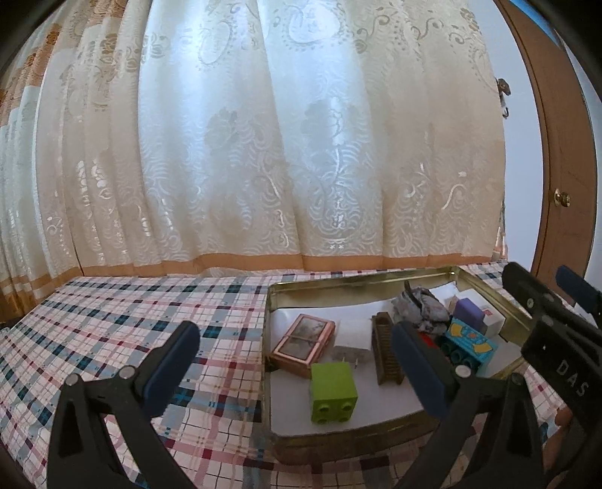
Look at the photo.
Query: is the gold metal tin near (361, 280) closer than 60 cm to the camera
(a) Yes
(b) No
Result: a
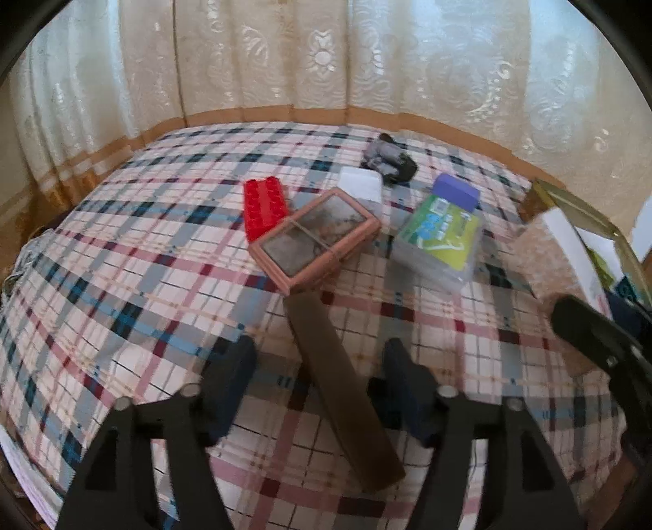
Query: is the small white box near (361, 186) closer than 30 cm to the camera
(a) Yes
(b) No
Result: a
